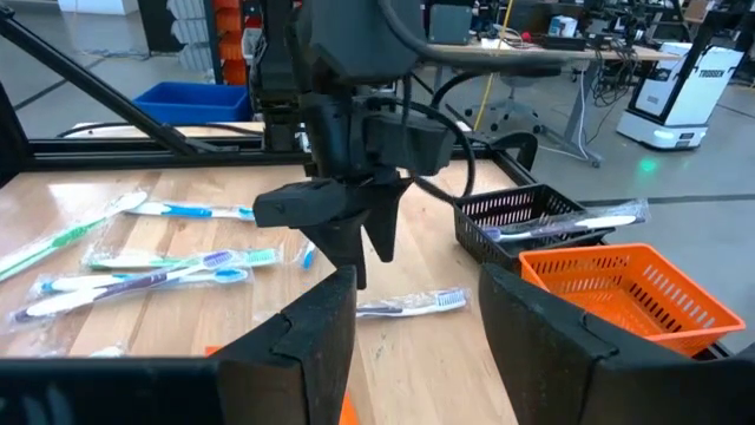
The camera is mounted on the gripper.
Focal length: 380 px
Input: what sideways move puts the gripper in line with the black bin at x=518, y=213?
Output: right: 17.1 centimeters
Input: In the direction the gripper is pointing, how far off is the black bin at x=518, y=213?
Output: approx. 37.2 centimeters
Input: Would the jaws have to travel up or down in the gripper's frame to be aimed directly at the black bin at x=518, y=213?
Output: down
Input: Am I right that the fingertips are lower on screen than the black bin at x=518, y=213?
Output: yes
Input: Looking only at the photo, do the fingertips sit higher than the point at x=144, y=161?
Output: no
